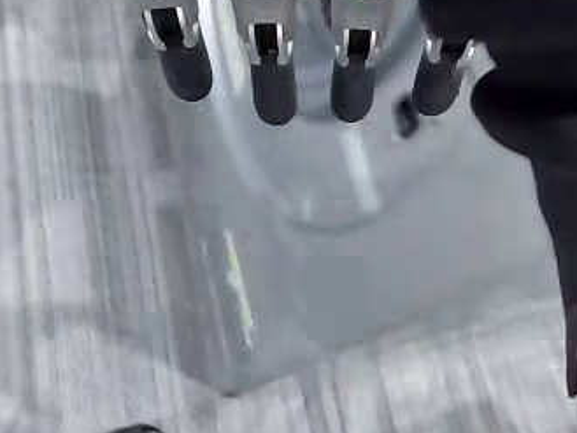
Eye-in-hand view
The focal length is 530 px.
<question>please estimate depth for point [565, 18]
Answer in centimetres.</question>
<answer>5.7 cm.</answer>
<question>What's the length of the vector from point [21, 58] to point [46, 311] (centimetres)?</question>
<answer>28.3 cm.</answer>
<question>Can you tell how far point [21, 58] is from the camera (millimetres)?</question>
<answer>636 mm.</answer>
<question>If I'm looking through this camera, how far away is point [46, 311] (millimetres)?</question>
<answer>558 mm.</answer>
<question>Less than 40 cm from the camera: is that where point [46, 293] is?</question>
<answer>No.</answer>
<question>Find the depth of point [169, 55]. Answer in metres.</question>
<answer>0.166 m.</answer>
